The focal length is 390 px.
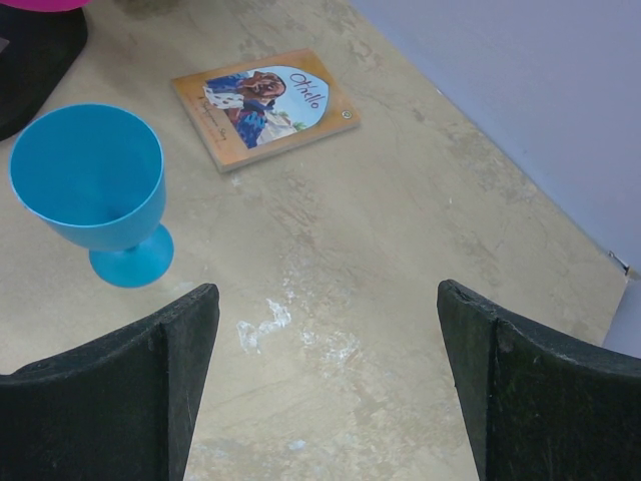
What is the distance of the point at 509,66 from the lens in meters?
0.533

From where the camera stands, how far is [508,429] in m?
0.091

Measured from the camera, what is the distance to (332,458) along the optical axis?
37.5 centimetres

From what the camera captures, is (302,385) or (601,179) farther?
(601,179)

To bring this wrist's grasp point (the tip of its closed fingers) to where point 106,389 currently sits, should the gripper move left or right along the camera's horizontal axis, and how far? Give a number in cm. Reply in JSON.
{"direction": "left", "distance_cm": 4.2}

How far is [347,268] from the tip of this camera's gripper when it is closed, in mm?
299

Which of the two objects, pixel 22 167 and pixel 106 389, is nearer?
pixel 106 389

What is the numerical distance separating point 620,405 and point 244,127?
451 millimetres

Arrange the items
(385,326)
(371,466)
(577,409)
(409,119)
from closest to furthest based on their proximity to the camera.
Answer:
(577,409)
(371,466)
(385,326)
(409,119)

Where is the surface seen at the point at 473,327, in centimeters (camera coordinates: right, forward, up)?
(4.2, 11.2, -2.3)

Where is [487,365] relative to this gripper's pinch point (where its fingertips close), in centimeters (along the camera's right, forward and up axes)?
(4.3, -4.8, -1.5)

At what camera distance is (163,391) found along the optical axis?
10.0 centimetres

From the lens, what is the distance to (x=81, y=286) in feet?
1.172

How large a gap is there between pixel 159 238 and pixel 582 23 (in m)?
0.533

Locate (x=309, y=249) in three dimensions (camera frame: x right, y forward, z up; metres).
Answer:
(-0.019, 0.441, -0.004)

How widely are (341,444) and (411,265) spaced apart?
21.4cm

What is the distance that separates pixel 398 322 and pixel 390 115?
28.6cm

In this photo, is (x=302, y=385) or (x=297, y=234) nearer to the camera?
(x=302, y=385)

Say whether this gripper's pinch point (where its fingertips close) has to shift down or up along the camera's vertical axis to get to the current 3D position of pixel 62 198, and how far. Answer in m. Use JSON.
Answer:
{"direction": "up", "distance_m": 0.049}

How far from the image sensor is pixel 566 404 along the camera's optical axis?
6.8cm

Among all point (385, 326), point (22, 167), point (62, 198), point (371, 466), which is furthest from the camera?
point (385, 326)

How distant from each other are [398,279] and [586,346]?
14.99 inches

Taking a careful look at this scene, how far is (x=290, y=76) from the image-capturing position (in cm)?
50.6

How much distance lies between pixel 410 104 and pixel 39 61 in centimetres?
44.7

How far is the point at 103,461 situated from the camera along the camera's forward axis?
2.96 inches

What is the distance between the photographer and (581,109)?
0.513m

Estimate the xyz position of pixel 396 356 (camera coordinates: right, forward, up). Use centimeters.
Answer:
(7.6, 43.1, -12.1)
